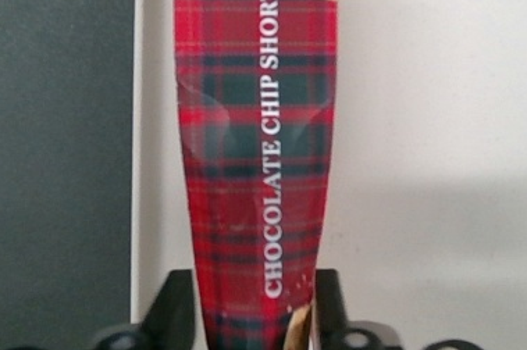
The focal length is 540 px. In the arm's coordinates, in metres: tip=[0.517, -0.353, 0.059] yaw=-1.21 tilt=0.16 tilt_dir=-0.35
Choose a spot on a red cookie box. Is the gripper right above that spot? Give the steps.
Red cookie box: pixel (255, 124)
Where the gripper would land: (247, 289)
Error right in the image ≈ 0.002 m
Error up in the image ≈ 0.053 m
Image right, in the arm's axes = (cos(yaw), sin(yaw)) = (cos(-1.21), sin(-1.21)) = (0.353, -0.936)
Image up, in the arm's axes = (-sin(yaw), cos(yaw)) = (0.936, 0.353)
Move = error right × image right + error up × image up = 0.002 × (0.353, -0.936) + 0.053 × (0.936, 0.353) = (0.050, 0.017) m
Target = tip + move = (0.517, -0.353) + (0.050, 0.017) = (0.567, -0.336) m
Length of the move = √(0.050² + 0.017²) = 0.053 m
Lined up (within 0.02 m)? 0.053 ≥ 0.02, so no
